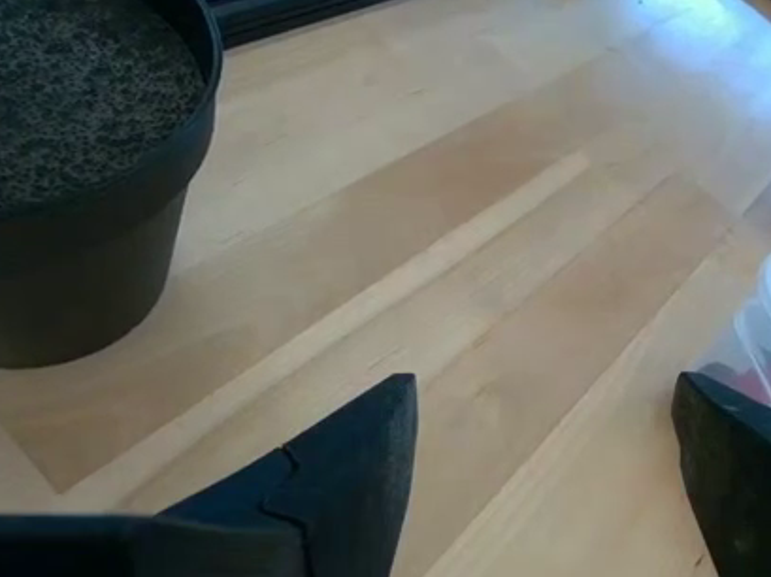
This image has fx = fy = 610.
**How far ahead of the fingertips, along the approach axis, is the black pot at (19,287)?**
43 mm.

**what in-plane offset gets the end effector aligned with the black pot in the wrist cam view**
Left 121 mm; up 7 mm.

